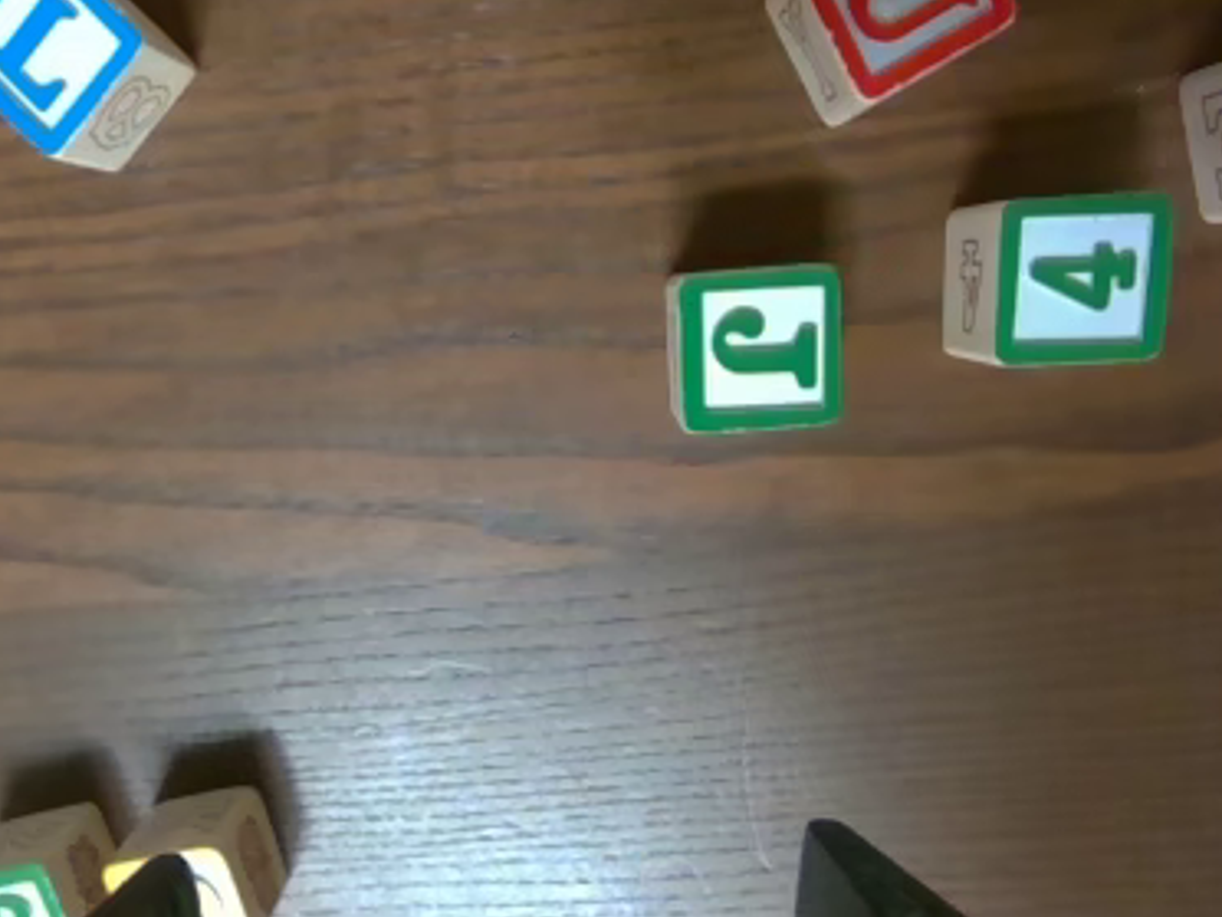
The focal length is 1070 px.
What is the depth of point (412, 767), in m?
0.263
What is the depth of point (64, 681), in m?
0.267
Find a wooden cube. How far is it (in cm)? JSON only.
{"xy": [208, 826], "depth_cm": 24.9}
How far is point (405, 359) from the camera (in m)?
0.239
